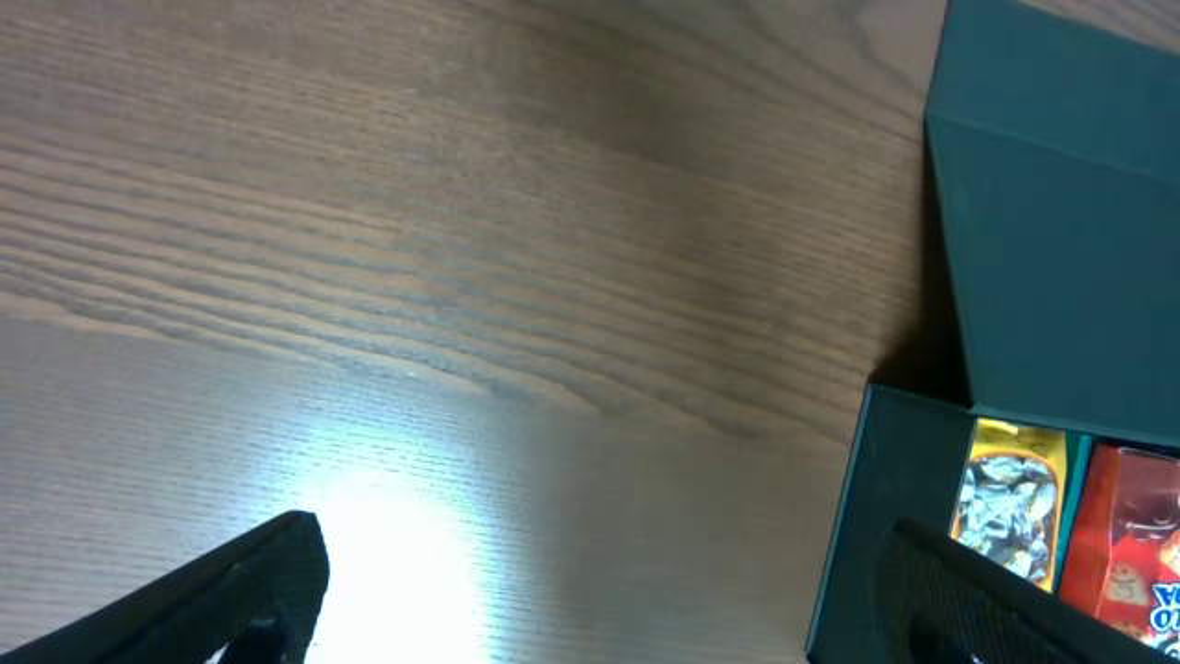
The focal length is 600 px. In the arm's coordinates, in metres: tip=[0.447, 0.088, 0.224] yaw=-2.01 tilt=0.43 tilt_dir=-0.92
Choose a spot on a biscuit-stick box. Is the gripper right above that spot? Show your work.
Biscuit-stick box: pixel (1120, 580)
Going straight down, the gripper lands at: (502, 361)
Error right in the image: about 0.331 m
Error up in the image: about -0.116 m
Image right, in the arm's axes = (cos(yaw), sin(yaw)) = (cos(-2.01), sin(-2.01)) = (-0.425, -0.905)
Image up, in the arm's axes = (-sin(yaw), cos(yaw)) = (0.905, -0.425)
Move = error right * image right + error up * image up = 0.331 * (-0.425, -0.905) + (-0.116) * (0.905, -0.425) = (-0.246, -0.250) m
New position = tip + move = (0.447, 0.088) + (-0.246, -0.250) = (0.201, -0.162) m
Distance to move = sqrt((-0.246)^2 + (-0.250)^2) = 0.351 m
Lined up (within 0.02 m)? 0.351 >= 0.02, so no
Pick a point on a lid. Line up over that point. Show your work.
Lid: pixel (1055, 94)
Going straight down, the gripper lands at: (502, 361)
Error right in the image: about 0.341 m
Error up in the image: about 0.163 m
Image right, in the arm's axes = (cos(yaw), sin(yaw)) = (cos(-2.01), sin(-2.01)) = (-0.425, -0.905)
Image up, in the arm's axes = (-sin(yaw), cos(yaw)) = (0.905, -0.425)
Move = error right * image right + error up * image up = 0.341 * (-0.425, -0.905) + 0.163 * (0.905, -0.425) = (0.003, -0.378) m
New position = tip + move = (0.447, 0.088) + (0.003, -0.378) = (0.450, -0.290) m
Distance to move = sqrt(0.003^2 + (-0.378)^2) = 0.378 m
Lined up before moving (within 0.02 m)? 0.378 >= 0.02, so no
